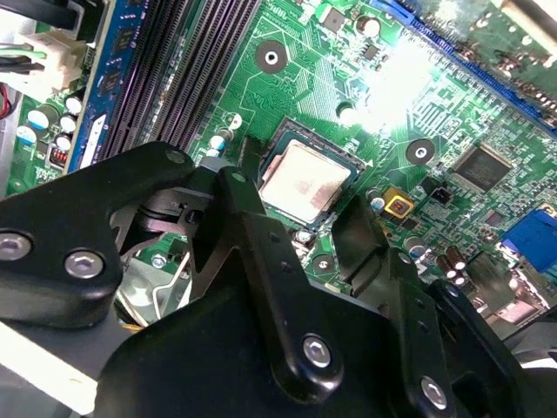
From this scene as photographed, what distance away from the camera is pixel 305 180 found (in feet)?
0.499

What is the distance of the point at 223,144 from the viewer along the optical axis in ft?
0.463

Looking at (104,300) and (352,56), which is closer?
(104,300)

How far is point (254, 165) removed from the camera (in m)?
0.136

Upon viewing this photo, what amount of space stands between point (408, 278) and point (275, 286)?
0.197ft

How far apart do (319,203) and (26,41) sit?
122 millimetres

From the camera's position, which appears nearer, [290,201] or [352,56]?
[352,56]

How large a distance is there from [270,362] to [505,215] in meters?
0.152

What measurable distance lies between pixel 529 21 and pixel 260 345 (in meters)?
0.077

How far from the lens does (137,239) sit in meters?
0.110

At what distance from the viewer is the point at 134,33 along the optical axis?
0.116 m

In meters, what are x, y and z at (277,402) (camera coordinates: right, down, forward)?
(0.000, 0.034, 0.060)

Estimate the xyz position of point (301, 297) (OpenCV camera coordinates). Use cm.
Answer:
(0.5, 2.0, 7.6)

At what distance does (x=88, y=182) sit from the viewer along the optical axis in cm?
8.3

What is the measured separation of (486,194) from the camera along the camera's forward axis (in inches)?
6.31

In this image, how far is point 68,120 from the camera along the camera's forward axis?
132 millimetres
